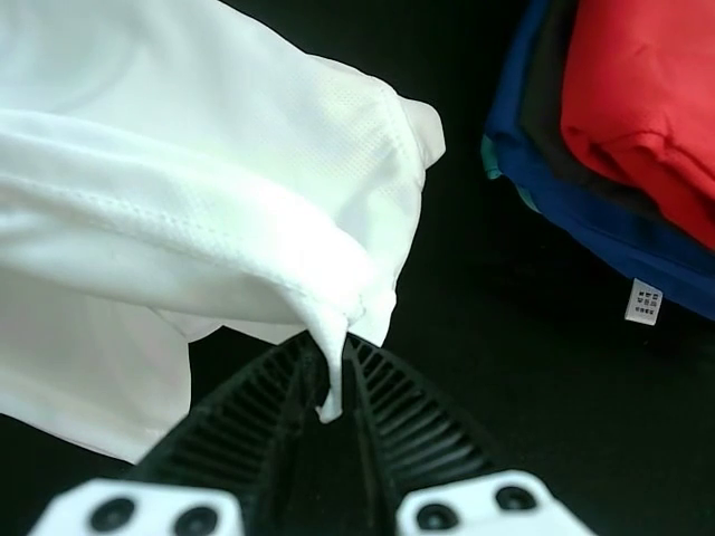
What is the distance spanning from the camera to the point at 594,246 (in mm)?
212

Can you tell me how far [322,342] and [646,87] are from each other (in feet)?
0.38

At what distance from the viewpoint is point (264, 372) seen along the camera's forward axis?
112mm

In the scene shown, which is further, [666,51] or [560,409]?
[560,409]

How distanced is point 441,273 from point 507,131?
69 mm

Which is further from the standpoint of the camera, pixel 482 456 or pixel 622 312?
pixel 622 312

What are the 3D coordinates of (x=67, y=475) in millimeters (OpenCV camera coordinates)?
(-121, 83, 202)

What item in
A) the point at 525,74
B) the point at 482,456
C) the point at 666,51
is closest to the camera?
the point at 482,456

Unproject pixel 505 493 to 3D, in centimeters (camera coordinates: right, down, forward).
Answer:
(2.1, 3.4, 7.7)

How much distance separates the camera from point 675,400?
253 millimetres

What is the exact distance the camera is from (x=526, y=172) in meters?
0.20

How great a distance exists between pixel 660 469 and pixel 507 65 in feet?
0.69

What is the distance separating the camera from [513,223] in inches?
9.40

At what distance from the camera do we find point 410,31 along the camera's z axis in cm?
22.9

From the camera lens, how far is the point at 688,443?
0.25 meters

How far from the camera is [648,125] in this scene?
13.9cm

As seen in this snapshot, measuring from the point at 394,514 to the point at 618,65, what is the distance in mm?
139

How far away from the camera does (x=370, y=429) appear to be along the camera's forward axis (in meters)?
0.10

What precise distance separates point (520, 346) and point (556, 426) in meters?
0.04

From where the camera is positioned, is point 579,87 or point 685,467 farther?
point 685,467

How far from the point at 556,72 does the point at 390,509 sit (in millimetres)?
170

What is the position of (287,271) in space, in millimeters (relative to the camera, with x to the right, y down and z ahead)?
(-22, 1, 135)

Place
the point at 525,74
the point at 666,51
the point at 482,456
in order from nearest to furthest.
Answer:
the point at 482,456 → the point at 666,51 → the point at 525,74
